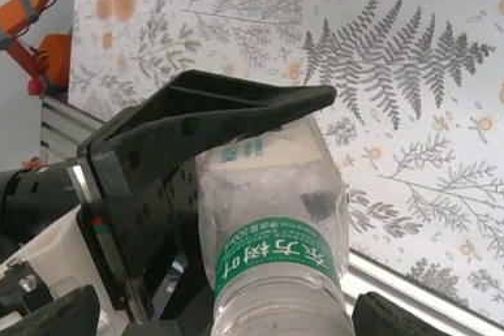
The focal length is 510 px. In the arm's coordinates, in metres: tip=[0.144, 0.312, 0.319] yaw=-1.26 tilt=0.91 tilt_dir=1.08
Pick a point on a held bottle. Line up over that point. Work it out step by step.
Held bottle: pixel (272, 274)
Going straight down, the gripper lands at: (223, 298)
Gap right in the image: about 0.012 m
Gap up in the image: about 0.009 m
Image right, in the arm's axes = (cos(yaw), sin(yaw)) = (cos(-1.26), sin(-1.26)) = (0.306, -0.952)
Image up, in the arm's axes = (-sin(yaw), cos(yaw)) = (0.952, 0.306)
Move = gap right * image right + gap up * image up = 0.012 * (0.306, -0.952) + 0.009 * (0.952, 0.306) = (0.012, -0.009) m
Target = tip + move = (0.144, 0.312) + (0.012, -0.009) = (0.156, 0.303) m
Length of the move = sqrt(0.012^2 + (-0.009)^2) = 0.015 m
Already lined up (within 0.02 m)? 0.015 < 0.02, so yes
